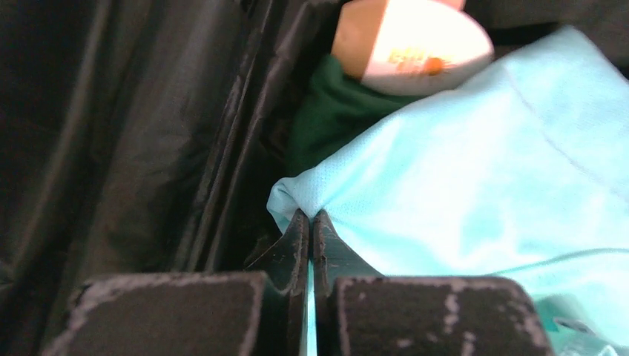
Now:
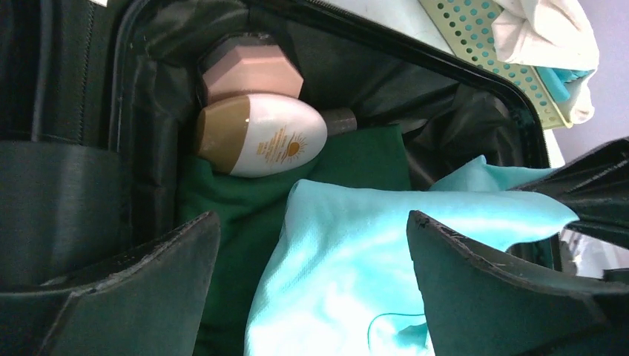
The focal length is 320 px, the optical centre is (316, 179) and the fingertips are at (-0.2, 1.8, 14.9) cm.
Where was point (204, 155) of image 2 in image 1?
[337, 54]
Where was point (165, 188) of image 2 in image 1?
[281, 59]
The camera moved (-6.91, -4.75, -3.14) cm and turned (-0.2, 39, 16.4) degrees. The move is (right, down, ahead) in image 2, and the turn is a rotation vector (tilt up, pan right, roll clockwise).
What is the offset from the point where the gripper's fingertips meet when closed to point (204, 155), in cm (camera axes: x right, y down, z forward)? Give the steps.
In image 1: (337, 54)
Lens distortion: small
With the camera's turn undone = (337, 54) rotated by (0.2, -39, -16.4) degrees = (40, 55)
Shift in x = 40 - 204 = -164 px
Pixels from centre = 40 - 316 = -276 px
Depth = (focal length * move right - pixels from centre * move ahead) / shift = (320 * (-6.91) - (-276) * (-3.14)) / (-164) = (-2211.2 - 866.64) / (-164) = -3077.84 / (-164) = 18.8 cm
Right of the camera = (x - centre x) * depth / focal length = (204 - 316) * 18.8 / 320 = -6.6 cm
Down from the camera = (y - centre y) * depth / focal length = (155 - 179) * 18.8 / 320 = -1.4 cm
Offset = (right, down, depth) - fingertips = (-6.6, -1.4, 18.8) - (-0.2, 1.8, 14.9) = (-6.4, -3.2, 3.9) cm
Is that point where the fingertips would close? no
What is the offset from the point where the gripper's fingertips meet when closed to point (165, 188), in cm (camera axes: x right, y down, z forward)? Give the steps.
In image 1: (281, 59)
Lens distortion: small
With the camera's turn undone = (281, 59) rotated by (0.2, -39, -16.4) degrees = (-63, 64)
Shift in x = -63 - 165 = -228 px
Pixels from centre = -63 - 316 = -379 px
Depth = (focal length * move right - pixels from centre * move ahead) / shift = (320 * (-6.91) - (-379) * (-3.14)) / (-228) = (-2211.2 - 1190.06) / (-228) = -3401.26 / (-228) = 14.9 cm
Right of the camera = (x - centre x) * depth / focal length = (165 - 316) * 14.9 / 320 = -7.0 cm
Down from the camera = (y - centre y) * depth / focal length = (188 - 179) * 14.9 / 320 = 0.4 cm
Offset = (right, down, depth) - fingertips = (-7.0, 0.4, 14.9) - (-0.2, 1.8, 14.9) = (-6.8, -1.4, 0.0) cm
Is that point where the fingertips would close? no
